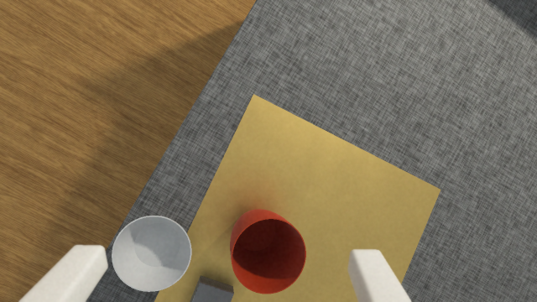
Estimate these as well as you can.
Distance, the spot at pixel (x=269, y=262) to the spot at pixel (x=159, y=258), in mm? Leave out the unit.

153

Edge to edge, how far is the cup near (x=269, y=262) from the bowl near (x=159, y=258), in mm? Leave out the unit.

50

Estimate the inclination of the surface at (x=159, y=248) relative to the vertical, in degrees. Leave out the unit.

90

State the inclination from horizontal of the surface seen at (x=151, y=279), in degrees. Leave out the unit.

66

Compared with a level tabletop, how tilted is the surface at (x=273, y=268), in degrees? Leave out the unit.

85

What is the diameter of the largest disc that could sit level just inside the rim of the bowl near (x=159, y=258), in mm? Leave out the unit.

93

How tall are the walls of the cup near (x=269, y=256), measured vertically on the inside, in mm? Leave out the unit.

112

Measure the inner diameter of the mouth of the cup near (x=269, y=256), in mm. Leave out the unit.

83

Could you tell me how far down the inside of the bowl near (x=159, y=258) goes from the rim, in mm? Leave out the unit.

37

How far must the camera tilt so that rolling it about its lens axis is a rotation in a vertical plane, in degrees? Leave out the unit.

80

